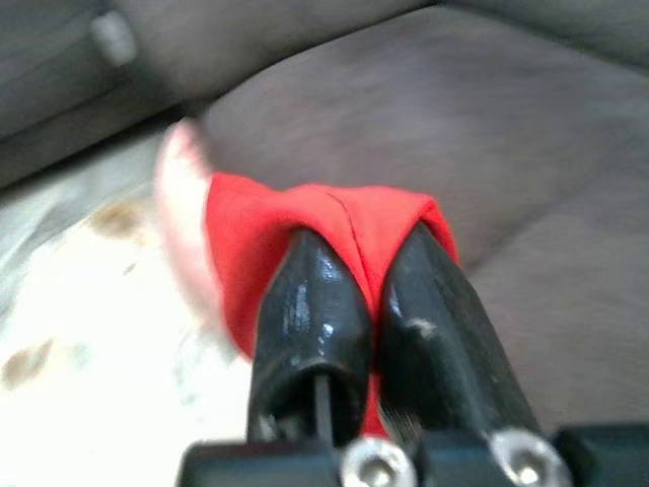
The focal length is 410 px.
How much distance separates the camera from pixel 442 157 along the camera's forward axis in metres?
0.473

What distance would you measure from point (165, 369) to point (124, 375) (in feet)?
0.299

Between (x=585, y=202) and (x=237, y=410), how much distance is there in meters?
0.662

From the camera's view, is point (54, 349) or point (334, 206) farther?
point (54, 349)

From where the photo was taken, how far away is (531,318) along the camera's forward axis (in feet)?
1.157

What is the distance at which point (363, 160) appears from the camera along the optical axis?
1.639 ft

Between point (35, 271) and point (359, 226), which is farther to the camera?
point (35, 271)

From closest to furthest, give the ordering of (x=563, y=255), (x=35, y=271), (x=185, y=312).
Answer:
(x=563, y=255)
(x=185, y=312)
(x=35, y=271)

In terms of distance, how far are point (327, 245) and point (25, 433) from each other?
40.61 inches

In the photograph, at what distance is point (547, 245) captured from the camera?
0.395 meters

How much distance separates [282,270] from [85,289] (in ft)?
3.694

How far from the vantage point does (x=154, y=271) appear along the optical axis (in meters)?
1.017

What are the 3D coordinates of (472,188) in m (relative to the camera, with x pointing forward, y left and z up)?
(0.444, -0.160, 0.053)

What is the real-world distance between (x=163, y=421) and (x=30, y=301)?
52.8 centimetres

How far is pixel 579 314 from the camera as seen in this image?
34.0 cm

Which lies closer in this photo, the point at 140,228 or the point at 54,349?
the point at 54,349

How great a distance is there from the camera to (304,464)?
4.9 cm

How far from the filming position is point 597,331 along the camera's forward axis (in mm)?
327

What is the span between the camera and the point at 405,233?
6.5cm

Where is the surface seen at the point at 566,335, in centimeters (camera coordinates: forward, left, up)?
(33.3, -19.8, -8.0)

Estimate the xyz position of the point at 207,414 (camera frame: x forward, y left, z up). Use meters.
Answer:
(0.771, 0.222, -0.335)

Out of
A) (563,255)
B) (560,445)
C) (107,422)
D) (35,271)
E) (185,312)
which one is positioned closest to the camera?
(560,445)

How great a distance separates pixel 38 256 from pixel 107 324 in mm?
371
